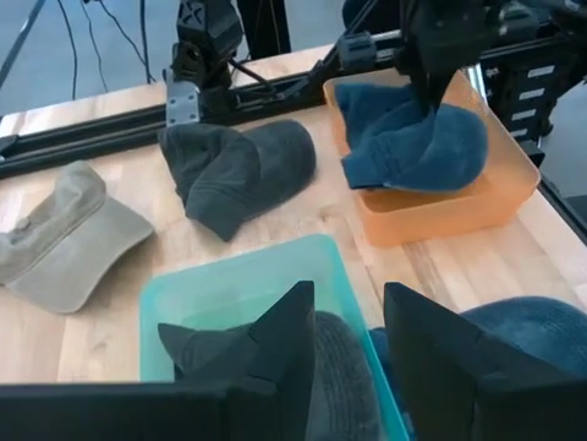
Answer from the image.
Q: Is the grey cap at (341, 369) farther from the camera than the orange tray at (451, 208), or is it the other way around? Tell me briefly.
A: the orange tray
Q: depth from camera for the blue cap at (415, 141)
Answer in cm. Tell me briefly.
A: Somewhere near 39.2cm.
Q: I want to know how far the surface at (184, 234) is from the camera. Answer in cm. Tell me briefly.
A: 49.1cm from the camera.
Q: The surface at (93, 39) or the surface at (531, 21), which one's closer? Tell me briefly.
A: The surface at (531, 21), by the look of it.
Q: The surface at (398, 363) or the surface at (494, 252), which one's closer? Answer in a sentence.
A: The surface at (398, 363) is closer to the camera.
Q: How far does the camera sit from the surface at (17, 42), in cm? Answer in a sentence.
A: The surface at (17, 42) sits about 312.3cm away.
